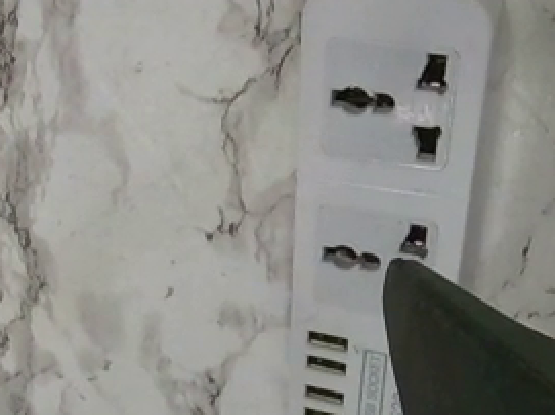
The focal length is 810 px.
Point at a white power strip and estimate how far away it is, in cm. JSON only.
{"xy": [394, 50], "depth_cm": 20.6}
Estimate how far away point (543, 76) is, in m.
0.224
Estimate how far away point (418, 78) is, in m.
0.207
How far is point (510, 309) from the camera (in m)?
0.257
